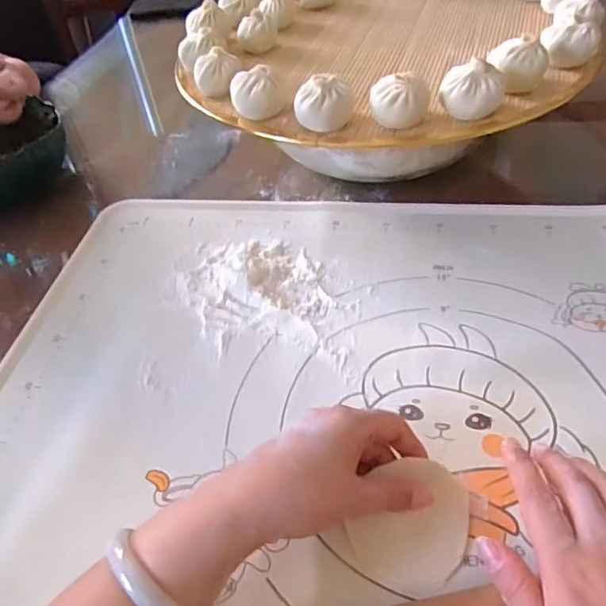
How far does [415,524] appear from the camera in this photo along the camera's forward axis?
323mm

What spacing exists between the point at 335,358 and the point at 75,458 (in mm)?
200

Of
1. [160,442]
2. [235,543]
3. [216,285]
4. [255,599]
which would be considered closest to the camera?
[235,543]

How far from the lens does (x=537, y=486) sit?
29.4cm

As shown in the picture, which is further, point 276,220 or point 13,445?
point 276,220

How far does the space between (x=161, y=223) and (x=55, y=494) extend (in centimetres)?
29.2

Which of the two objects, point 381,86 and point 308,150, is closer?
point 381,86

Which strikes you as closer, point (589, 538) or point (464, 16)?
point (589, 538)

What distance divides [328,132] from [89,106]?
494 millimetres

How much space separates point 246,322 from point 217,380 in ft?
0.19

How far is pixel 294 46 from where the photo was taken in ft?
1.80

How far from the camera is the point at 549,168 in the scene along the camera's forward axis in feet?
2.01

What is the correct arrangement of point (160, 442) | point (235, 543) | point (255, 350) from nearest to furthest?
point (235, 543) < point (160, 442) < point (255, 350)

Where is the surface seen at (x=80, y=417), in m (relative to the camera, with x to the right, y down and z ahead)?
(-0.165, 0.085, 0.413)

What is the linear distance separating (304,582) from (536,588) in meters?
0.12

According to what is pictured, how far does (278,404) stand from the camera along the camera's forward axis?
15.98 inches

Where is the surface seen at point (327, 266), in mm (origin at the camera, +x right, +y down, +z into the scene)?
(23, -33, 504)

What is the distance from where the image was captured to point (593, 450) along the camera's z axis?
1.172 feet

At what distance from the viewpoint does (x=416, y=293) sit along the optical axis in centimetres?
47.3

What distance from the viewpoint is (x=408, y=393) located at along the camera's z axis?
40.3 cm

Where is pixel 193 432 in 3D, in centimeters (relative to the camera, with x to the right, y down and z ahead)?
(-7.8, 9.3, 39.8)

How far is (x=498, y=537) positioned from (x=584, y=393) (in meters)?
0.12

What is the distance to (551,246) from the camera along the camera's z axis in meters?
0.50
